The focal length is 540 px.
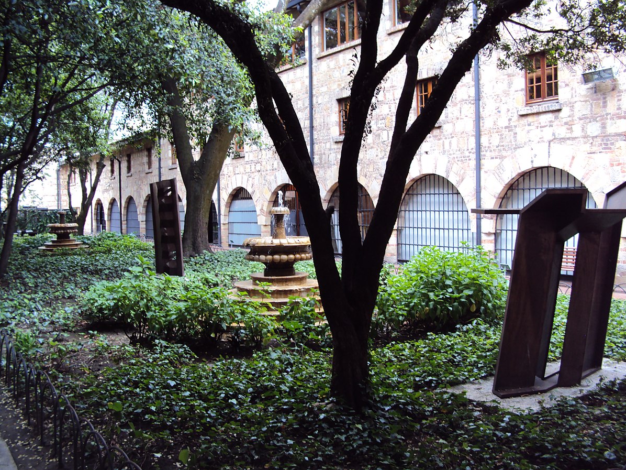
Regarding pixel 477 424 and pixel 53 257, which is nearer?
pixel 477 424

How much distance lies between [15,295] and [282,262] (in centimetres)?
473

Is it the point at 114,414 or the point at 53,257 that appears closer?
the point at 114,414

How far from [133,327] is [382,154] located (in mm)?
10611

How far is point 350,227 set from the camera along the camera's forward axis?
4.18m

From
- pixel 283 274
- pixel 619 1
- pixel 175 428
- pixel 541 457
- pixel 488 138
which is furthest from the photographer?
pixel 488 138

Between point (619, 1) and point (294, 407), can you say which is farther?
point (619, 1)

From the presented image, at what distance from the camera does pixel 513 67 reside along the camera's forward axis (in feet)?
42.0

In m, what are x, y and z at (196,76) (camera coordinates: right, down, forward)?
(-2.38, -3.22, 11.05)

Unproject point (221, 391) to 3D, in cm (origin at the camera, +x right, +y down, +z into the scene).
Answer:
(-77, 131, 454)

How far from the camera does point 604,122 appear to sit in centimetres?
1142

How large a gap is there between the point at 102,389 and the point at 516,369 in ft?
11.4

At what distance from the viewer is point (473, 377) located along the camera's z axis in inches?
200

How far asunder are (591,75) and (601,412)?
9.44 m

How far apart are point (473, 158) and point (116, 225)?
89.0 feet

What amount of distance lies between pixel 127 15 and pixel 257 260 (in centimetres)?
499

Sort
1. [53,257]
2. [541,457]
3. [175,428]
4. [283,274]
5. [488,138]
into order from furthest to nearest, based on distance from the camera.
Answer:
[53,257]
[488,138]
[283,274]
[175,428]
[541,457]

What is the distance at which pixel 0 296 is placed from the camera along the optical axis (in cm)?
913

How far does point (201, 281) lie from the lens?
9564 millimetres

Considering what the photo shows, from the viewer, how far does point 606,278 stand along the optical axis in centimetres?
509

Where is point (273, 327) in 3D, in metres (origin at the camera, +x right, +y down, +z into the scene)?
(-0.46, 1.07, 6.31)

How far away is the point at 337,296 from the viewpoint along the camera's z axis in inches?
160

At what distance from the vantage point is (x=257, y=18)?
43.2ft
